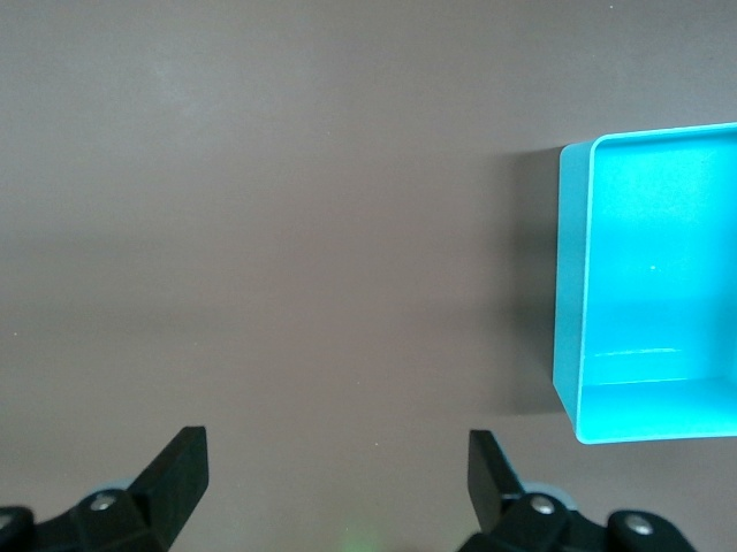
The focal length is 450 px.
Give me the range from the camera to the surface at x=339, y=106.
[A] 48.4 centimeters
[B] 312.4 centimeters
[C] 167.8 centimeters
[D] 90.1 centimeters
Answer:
[A] 48.4 centimeters
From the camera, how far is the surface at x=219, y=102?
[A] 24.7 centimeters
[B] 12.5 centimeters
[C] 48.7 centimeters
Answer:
[C] 48.7 centimeters
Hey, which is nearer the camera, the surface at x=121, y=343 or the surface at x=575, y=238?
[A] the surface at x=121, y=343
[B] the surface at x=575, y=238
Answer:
[B] the surface at x=575, y=238
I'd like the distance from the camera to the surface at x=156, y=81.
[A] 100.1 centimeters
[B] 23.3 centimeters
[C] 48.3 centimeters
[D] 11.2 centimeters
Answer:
[C] 48.3 centimeters
